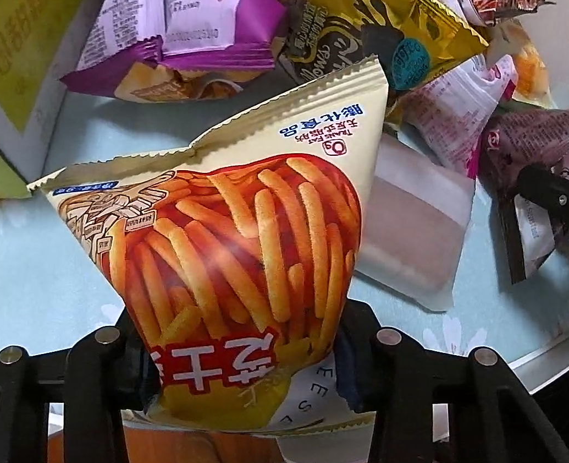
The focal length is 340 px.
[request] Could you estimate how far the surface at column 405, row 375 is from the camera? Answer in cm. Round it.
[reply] roughly 7 cm
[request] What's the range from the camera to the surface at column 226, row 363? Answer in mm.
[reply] roughly 71 mm
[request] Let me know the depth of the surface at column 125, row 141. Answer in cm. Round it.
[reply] roughly 17 cm
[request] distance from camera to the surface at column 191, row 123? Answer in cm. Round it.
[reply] roughly 17 cm
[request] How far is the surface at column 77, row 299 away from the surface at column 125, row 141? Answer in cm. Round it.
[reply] roughly 9 cm
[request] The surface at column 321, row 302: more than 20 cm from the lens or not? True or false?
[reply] false
